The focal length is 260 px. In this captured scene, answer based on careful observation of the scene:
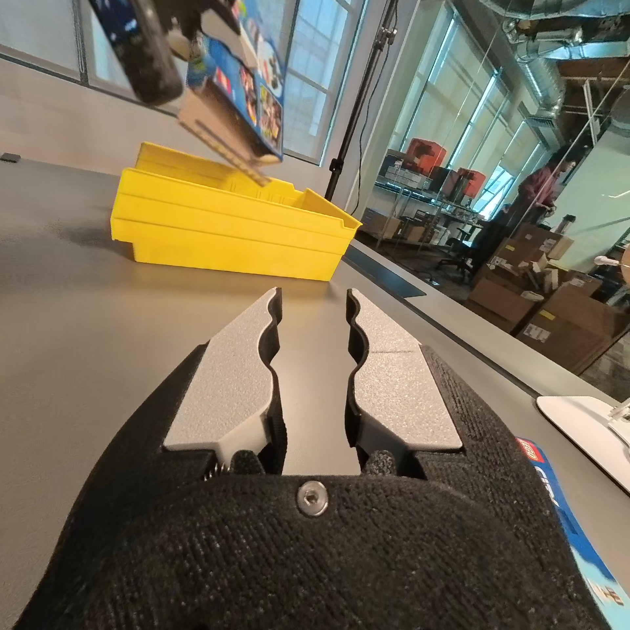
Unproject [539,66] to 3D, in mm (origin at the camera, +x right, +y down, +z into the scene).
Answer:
(3000, -3330, 3536)

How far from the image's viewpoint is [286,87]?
8.794ft

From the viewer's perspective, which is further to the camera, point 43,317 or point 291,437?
point 43,317

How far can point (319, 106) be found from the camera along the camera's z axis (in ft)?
9.750

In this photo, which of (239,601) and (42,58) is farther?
(42,58)

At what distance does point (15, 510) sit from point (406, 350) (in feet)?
0.585

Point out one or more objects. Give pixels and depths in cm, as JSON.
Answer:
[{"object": "person", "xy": [542, 191], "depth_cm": 332.7}, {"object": "grey table", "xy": [102, 324], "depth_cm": 21.5}, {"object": "yellow bin", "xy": [232, 232], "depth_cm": 31.6}, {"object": "black stand pole", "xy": [352, 119], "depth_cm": 75.9}, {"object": "box", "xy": [252, 85], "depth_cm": 34.2}, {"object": "white flat board", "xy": [579, 429], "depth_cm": 29.2}]

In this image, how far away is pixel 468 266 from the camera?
12.582 feet

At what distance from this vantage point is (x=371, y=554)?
0.142 feet

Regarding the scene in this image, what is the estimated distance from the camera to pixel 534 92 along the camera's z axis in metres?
4.228

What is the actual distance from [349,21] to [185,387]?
3991 millimetres

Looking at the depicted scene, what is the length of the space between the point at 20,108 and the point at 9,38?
36.0cm

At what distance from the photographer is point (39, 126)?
183.3cm

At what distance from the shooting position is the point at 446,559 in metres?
0.043

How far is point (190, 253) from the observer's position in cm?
31.7

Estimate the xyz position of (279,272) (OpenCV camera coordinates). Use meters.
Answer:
(-0.051, -0.062, 0.381)

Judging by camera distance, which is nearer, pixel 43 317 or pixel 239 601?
pixel 239 601

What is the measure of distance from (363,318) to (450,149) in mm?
5900
